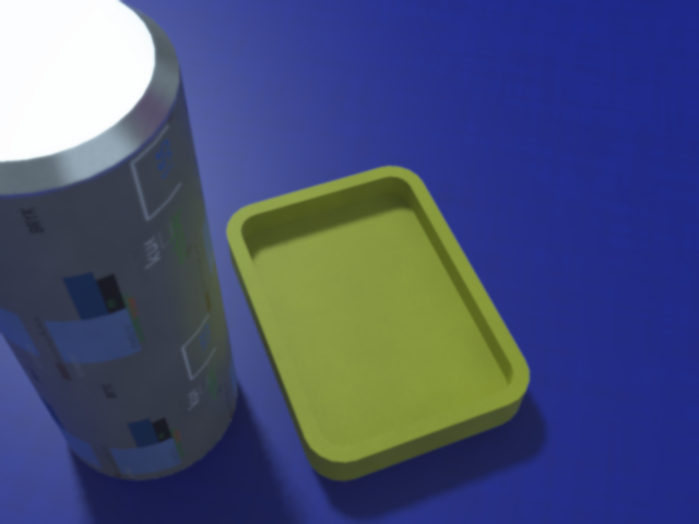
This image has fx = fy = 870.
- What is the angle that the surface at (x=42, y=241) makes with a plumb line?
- 0 deg
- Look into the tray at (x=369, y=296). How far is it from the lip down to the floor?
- 0.009 metres
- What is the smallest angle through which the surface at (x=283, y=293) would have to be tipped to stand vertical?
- 90 deg
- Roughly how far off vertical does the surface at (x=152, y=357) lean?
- 0 deg
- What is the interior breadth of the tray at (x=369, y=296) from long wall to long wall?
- 0.060 metres
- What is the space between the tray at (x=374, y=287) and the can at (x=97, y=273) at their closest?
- 0.011 metres
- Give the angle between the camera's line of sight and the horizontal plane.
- 55 deg
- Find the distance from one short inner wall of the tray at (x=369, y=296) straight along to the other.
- 0.088 metres
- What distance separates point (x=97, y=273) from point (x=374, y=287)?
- 0.132 metres
